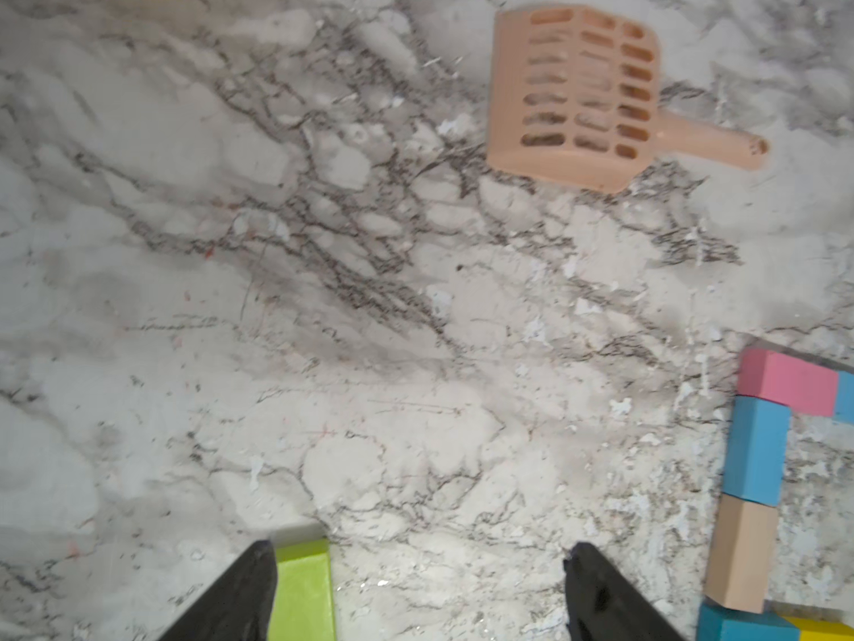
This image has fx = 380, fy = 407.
Lateral offset, tool tip to the lime block at (305, 607)? Tell me briefly.
Maybe 52 mm left.
remaining fingertip advance to the lime block at (305, 607)? Tell me briefly.
43 mm.
